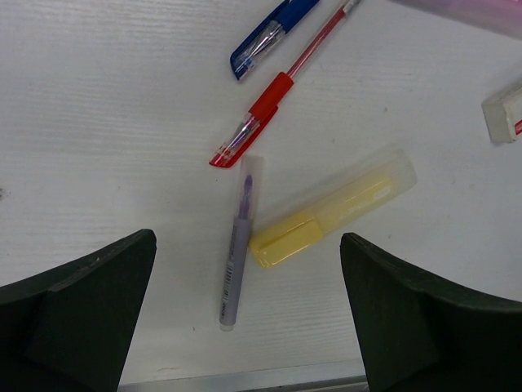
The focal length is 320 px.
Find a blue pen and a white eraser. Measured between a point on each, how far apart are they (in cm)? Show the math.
Blue pen: at (272, 28), depth ~ 16.9 cm
White eraser: at (502, 108), depth ~ 20.2 cm
Gap in the image plane ~ 15.2 cm
Depth gap = 20.2 - 16.9 = 3.3 cm
Distance = sqrt(gap in the image plane**2 + depth gap**2) = sqrt(15.2**2 + 3.3**2) = 15.6 cm
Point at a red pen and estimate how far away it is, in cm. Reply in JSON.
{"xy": [259, 114], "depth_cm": 17.9}
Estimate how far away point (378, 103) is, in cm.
19.8
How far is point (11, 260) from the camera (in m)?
0.182
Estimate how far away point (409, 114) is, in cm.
20.4
